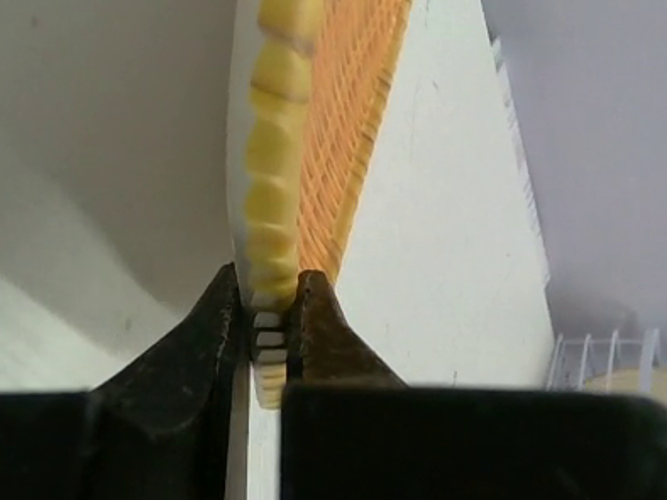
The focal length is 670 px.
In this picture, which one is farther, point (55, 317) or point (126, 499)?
point (55, 317)

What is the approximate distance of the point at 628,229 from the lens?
60.6 cm

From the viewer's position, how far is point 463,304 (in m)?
0.45

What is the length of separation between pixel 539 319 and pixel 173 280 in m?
0.51

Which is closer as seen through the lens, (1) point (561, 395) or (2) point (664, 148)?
(1) point (561, 395)

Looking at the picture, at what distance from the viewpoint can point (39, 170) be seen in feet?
0.51

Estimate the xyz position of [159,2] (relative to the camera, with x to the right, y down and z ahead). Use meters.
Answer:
(-0.049, -0.070, 0.181)

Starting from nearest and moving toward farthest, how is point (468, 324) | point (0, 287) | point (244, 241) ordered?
point (244, 241) → point (0, 287) → point (468, 324)

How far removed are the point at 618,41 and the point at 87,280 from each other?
0.40 meters

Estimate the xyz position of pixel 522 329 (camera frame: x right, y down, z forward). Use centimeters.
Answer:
(16.5, 6.9, 59.6)

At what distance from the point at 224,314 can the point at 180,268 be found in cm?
10.0

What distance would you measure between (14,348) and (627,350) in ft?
2.26

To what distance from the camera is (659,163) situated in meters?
0.52

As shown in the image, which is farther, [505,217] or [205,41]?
[505,217]

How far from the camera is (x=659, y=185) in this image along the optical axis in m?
0.54

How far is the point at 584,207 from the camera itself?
1.984 ft

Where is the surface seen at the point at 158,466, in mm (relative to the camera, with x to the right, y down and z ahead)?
(-12, 15, 47)

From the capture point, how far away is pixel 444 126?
377 millimetres

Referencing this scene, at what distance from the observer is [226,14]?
20.5 cm

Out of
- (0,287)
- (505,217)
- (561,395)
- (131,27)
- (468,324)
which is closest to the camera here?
(561,395)

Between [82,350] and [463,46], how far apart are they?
0.954 feet

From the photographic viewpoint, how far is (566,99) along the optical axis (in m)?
0.50

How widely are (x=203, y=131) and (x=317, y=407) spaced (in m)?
0.18
